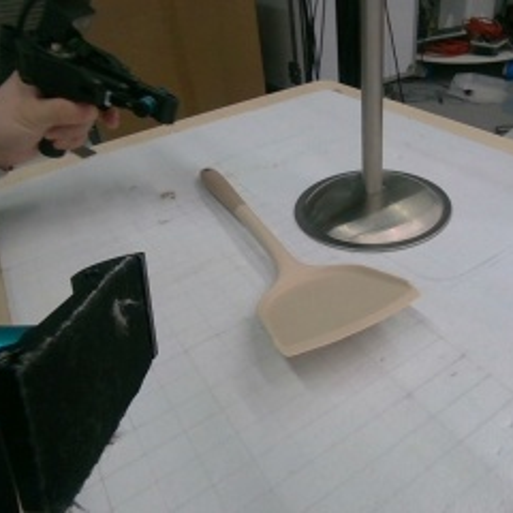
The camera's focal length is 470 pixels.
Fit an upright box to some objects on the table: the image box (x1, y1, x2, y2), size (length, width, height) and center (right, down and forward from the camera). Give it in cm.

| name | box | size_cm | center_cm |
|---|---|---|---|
| beige spatula | [201, 169, 419, 357] | [17.3, 9.2, 3.2] | [3.4, 1.0, 35.1] |

